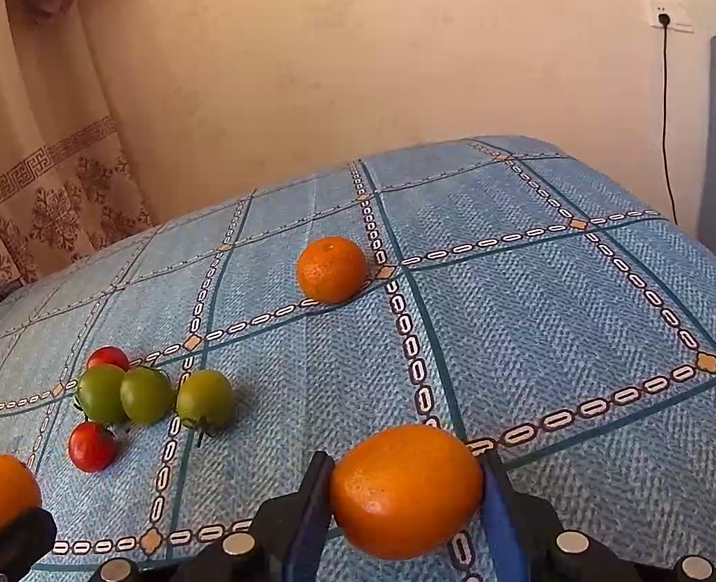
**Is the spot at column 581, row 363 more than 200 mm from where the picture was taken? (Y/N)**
N

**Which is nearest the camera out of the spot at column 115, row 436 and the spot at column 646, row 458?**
the spot at column 646, row 458

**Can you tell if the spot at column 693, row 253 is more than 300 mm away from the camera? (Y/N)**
N

